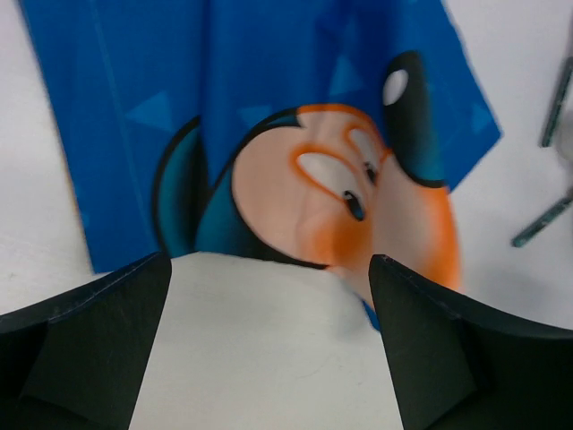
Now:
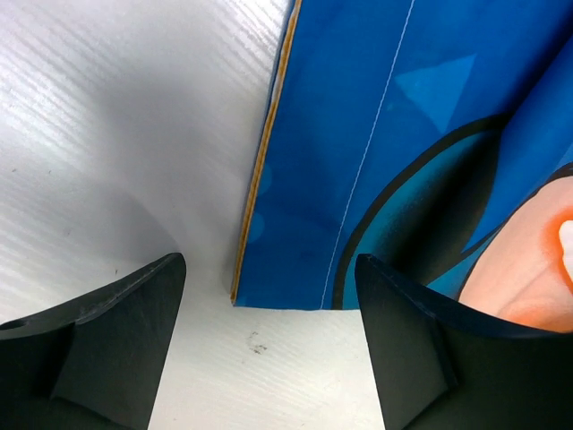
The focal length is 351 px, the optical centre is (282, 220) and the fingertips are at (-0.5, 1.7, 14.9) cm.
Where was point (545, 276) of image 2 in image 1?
[311, 194]
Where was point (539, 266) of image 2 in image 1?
[301, 188]
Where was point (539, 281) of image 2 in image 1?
[310, 199]
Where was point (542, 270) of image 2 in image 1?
[305, 190]
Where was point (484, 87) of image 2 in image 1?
[182, 102]
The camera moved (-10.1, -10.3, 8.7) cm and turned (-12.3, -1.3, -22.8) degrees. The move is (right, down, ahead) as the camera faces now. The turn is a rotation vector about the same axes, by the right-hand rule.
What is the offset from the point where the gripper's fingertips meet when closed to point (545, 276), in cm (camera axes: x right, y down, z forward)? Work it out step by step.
Match in image 1: (311, 194)
Lens distortion: small
Without the rotation = (311, 194) rotated by (12.3, 1.3, 22.8) degrees = (343, 133)
Parallax in x = 343 - 545 = -202 px
Pixels from centre = 343 - 282 = 61 px
Depth = (focal length · move right - pixels from centre · move ahead) / parallax = (351 · (-10.1) - 61 · 8.7) / (-202) = (-3545.1 - 530.7) / (-202) = -4075.8 / (-202) = 20.2 cm
Right of the camera ≈ 15.4 cm
Down from the camera ≈ 3.3 cm
Offset = (right, down, depth) - fingertips = (15.4, 3.3, 20.2) - (-0.5, 1.7, 14.9) = (15.9, 1.6, 5.3) cm
Between the fingers? no
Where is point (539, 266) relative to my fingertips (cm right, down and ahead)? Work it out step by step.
Match in image 1: (301, 188)
Lens distortion: small
Without the rotation = (301, 188) rotated by (12.3, 1.3, 22.8) degrees = (336, 123)
Parallax in x = 336 - 539 = -203 px
Pixels from centre = 336 - 282 = 54 px
Depth = (focal length · move right - pixels from centre · move ahead) / parallax = (351 · (-10.1) - 54 · 8.7) / (-203) = (-3545.1 - 469.8) / (-203) = -4014.9 / (-203) = 19.8 cm
Right of the camera ≈ 14.7 cm
Down from the camera ≈ 2.6 cm
Offset = (right, down, depth) - fingertips = (14.7, 2.6, 19.8) - (-0.5, 1.7, 14.9) = (15.2, 0.9, 4.9) cm
Between the fingers? no
